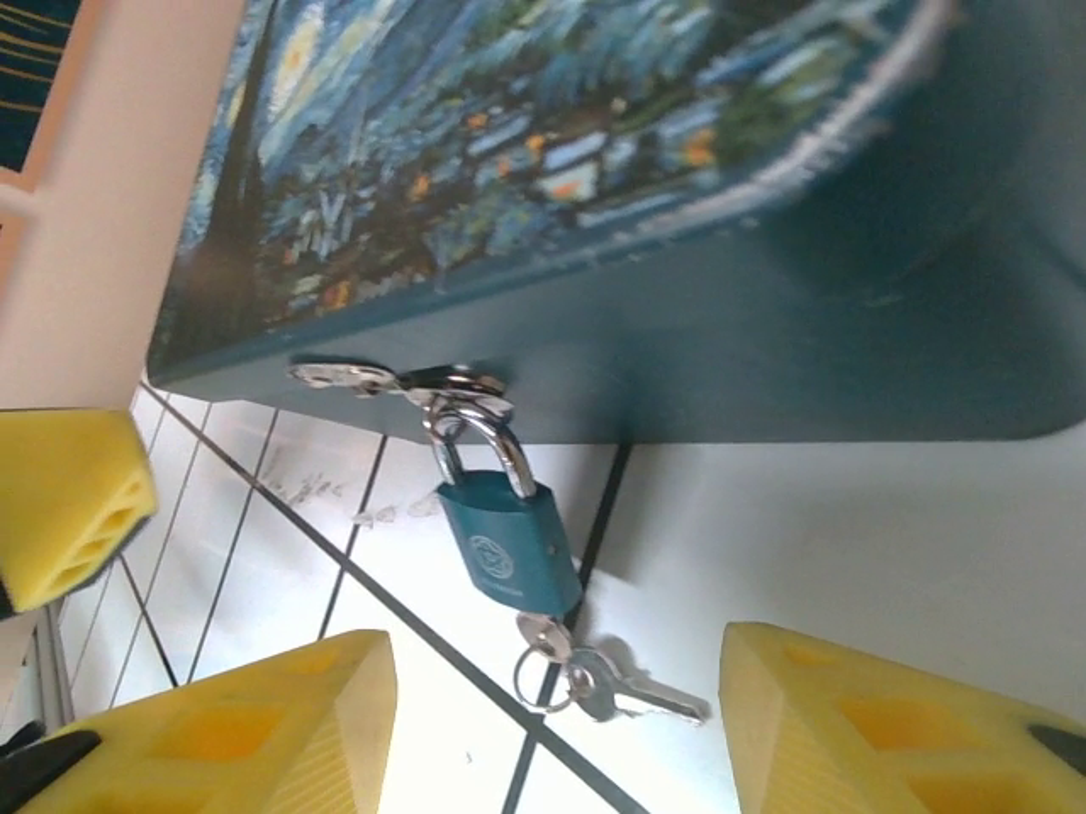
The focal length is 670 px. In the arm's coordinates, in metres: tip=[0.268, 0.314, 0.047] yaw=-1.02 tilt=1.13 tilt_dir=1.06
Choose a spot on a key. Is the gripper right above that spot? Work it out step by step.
Key: at (601, 691)
Spot straight below the gripper: (705, 672)
Gap right in the image: about -0.024 m
Gap up in the image: about -0.001 m
Image right, in the arm's axes = (cos(yaw), sin(yaw)) = (cos(-1.02), sin(-1.02)) = (0.523, -0.852)
Image up, in the arm's axes = (-sin(yaw), cos(yaw)) = (0.852, 0.523)
Move = gap right * image right + gap up * image up = -0.024 * (0.523, -0.852) + (-0.001) * (0.852, 0.523) = (-0.013, 0.020) m
New position = tip + move = (0.268, 0.314) + (-0.013, 0.020) = (0.255, 0.334) m
Distance to move = sqrt((-0.013)^2 + 0.020^2) = 0.024 m
Lined up (within 0.02 m)? 0.024 >= 0.02, so no
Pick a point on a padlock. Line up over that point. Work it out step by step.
Padlock: at (503, 516)
Spot straight below the gripper: (705, 672)
Gap right in the image: about -0.017 m
Gap up in the image: about 0.026 m
Image right, in the arm's axes = (cos(yaw), sin(yaw)) = (cos(-1.02), sin(-1.02)) = (0.523, -0.852)
Image up, in the arm's axes = (-sin(yaw), cos(yaw)) = (0.852, 0.523)
Move = gap right * image right + gap up * image up = -0.017 * (0.523, -0.852) + 0.026 * (0.852, 0.523) = (0.013, 0.028) m
New position = tip + move = (0.268, 0.314) + (0.013, 0.028) = (0.281, 0.342) m
Distance to move = sqrt(0.013^2 + 0.028^2) = 0.031 m
Lined up before the move (within 0.02 m)? 0.031 >= 0.02, so no
